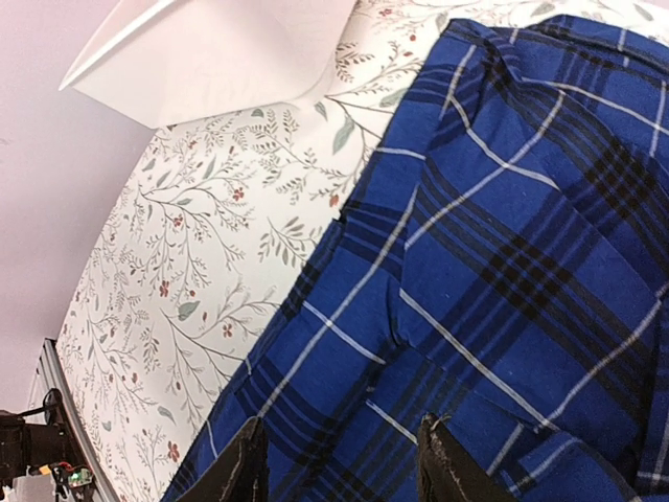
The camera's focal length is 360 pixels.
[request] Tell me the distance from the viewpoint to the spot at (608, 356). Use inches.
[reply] 5.2 inches
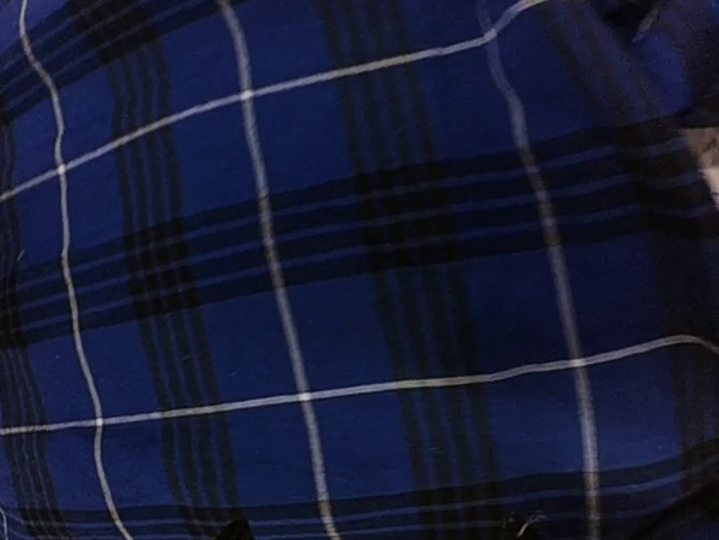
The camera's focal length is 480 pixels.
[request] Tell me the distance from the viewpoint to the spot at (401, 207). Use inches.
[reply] 6.9 inches
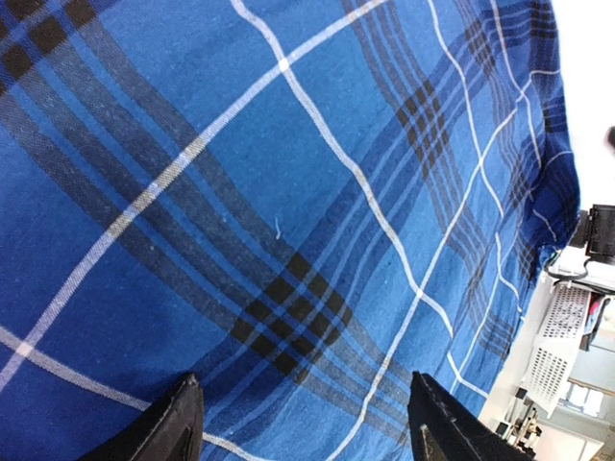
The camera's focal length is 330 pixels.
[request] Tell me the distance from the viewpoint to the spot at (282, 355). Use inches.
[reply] 4.2 inches
